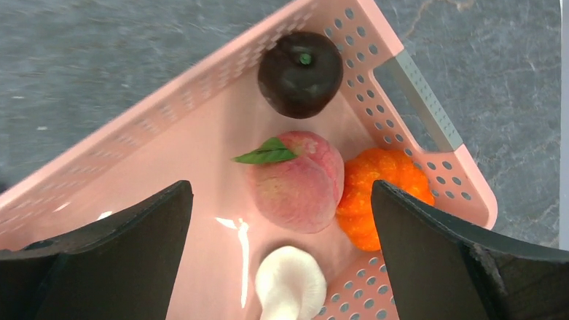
Question: In Hebrew reading order, which of the white mushroom or the orange pumpkin would be read last?
Answer: The white mushroom.

Question: With zero at the image's left edge, would a horizontal ruler reading at the orange pumpkin exceed one at the white mushroom?
Answer: Yes.

